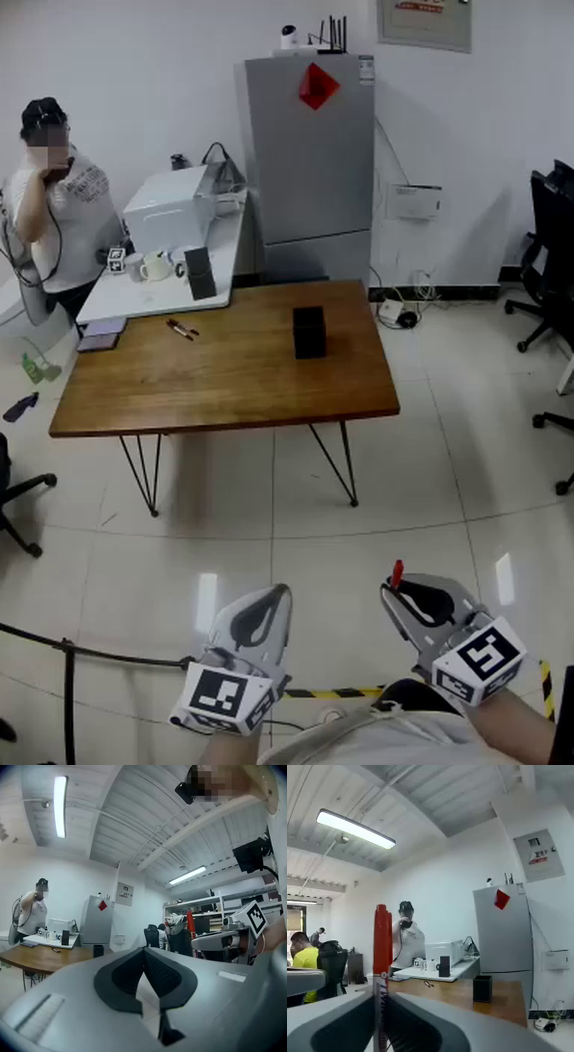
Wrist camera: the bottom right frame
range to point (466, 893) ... 7.6 feet.
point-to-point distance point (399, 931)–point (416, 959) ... 1.3 feet.
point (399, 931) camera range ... 5.6 feet.
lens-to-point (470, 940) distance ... 7.2 feet.
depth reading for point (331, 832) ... 6.1 feet.
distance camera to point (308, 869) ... 8.5 feet.
